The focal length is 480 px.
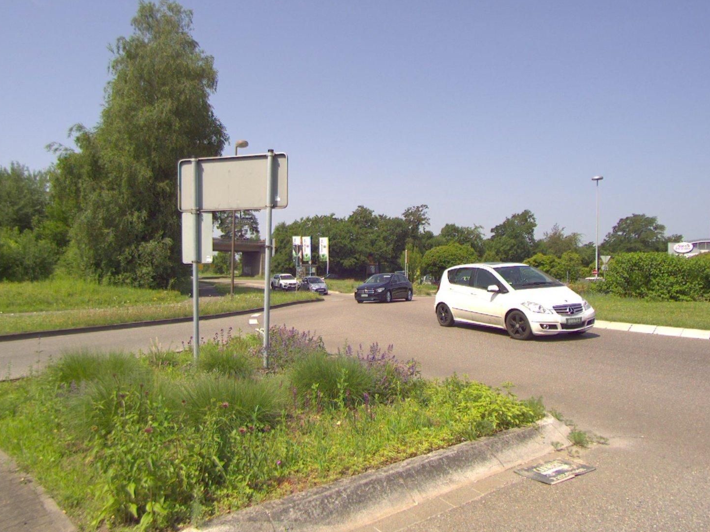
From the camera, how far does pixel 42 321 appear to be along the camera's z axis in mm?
11718

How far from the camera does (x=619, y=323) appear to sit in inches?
467

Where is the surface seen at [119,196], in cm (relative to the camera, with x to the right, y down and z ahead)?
(-1494, -424, 2938)

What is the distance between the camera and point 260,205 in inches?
270

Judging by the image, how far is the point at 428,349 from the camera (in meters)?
8.95

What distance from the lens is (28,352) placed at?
27.2ft

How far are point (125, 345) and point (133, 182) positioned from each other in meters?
23.0

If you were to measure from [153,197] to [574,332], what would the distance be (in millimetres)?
27576

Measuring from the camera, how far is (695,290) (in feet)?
59.6

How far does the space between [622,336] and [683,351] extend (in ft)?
4.79

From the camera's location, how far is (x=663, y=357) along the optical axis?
8047 mm

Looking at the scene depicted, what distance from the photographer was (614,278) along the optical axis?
19.0 meters

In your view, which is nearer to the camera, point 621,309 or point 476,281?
point 476,281

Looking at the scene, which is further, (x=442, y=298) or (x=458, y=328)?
(x=442, y=298)

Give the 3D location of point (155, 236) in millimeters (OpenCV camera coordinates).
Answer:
(-12672, -1807, 29593)

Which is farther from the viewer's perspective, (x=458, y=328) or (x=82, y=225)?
(x=82, y=225)

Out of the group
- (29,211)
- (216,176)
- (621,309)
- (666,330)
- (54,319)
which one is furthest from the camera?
(29,211)

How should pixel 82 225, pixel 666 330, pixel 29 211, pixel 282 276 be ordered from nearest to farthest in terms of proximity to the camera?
pixel 666 330 → pixel 82 225 → pixel 282 276 → pixel 29 211

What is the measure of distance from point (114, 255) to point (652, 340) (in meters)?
28.3

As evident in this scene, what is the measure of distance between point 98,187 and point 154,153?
391 cm

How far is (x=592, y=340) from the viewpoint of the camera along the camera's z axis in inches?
374

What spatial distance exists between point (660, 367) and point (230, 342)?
657 centimetres

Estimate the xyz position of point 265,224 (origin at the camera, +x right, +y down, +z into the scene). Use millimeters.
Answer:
(-1274, -560, 6723)
